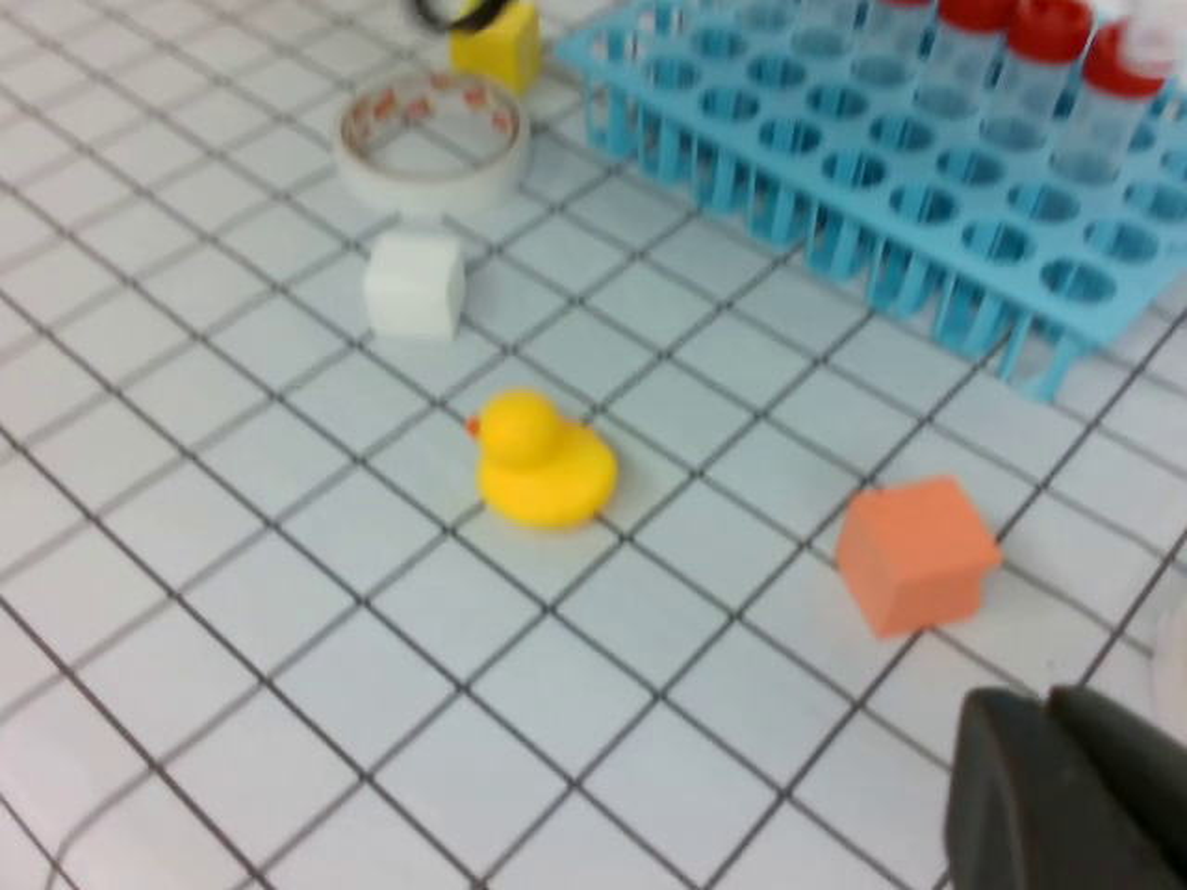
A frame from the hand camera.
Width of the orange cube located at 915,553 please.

approx. 51 mm

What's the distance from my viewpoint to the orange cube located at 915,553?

approx. 348 mm

